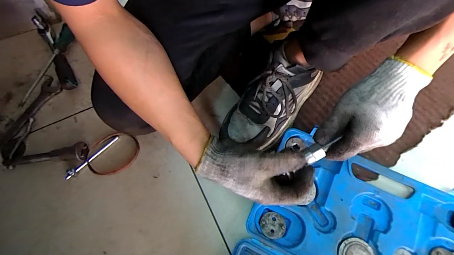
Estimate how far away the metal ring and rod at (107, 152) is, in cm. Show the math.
Edge pixels: (68, 179), (132, 135)
True size ≈ 14.3 cm
Size in pixels = sqrt((132 - 68)^2 + (179 - 135)^2) = 78 px
Focal length ≈ 230 px
Distance from the camera = focal length * true size / size in pixels = 230 * 14.3 / 78 = 42.2 cm
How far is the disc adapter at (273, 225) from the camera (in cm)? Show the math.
Edge pixels: (273, 211), (273, 239)
True size ≈ 4.5 cm
Size in pixels = 239 - 211 = 28 px
Distance from the camera = focal length * true size / size in pixels = 230 * 4.5 / 28 = 37.0 cm
